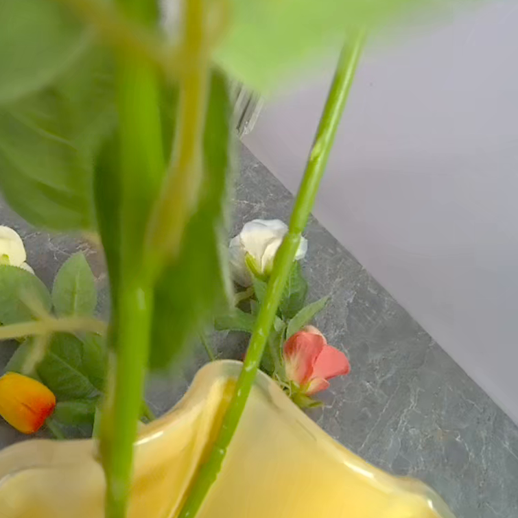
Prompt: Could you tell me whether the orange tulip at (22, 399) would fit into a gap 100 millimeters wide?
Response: Yep

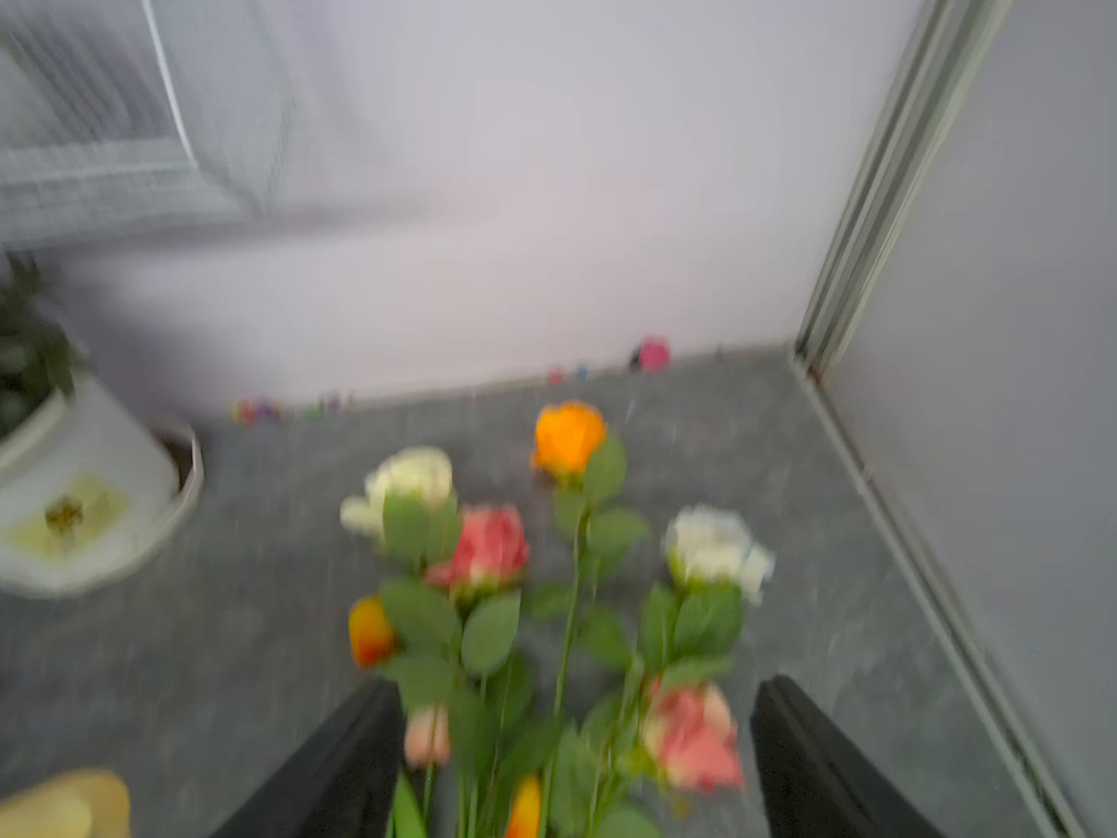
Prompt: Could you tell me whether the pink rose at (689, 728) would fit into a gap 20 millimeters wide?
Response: Nope

